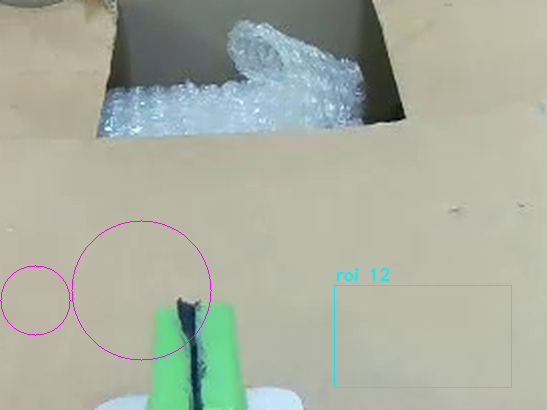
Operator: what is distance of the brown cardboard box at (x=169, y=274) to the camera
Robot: about 7.4 inches
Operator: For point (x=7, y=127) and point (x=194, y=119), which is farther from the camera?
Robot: point (x=194, y=119)
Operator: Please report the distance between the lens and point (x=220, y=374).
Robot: about 5.0 inches
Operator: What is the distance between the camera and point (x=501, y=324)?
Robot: about 6.9 inches
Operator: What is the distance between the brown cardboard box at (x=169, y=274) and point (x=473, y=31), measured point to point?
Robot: about 6.5 inches
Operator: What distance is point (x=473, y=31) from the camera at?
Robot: about 10.9 inches
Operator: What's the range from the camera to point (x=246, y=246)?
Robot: about 7.6 inches
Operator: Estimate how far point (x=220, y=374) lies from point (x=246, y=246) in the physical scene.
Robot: about 2.8 inches
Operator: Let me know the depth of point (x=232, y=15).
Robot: about 13.3 inches
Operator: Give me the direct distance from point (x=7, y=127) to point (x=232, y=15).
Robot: about 5.2 inches
